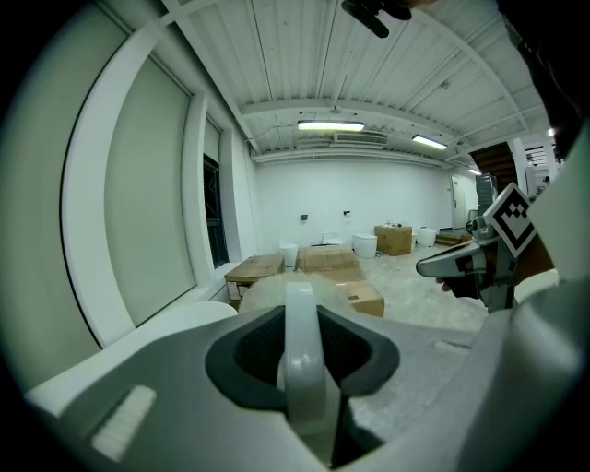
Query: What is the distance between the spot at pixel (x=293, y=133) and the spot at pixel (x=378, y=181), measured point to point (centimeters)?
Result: 243.7
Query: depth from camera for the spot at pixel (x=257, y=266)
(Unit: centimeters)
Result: 133.7
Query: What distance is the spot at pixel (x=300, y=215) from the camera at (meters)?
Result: 3.326
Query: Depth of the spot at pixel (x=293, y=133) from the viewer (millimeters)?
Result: 2545
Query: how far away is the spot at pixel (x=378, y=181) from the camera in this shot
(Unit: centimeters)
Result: 323.8
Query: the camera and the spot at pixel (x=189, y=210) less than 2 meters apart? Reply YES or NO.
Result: YES
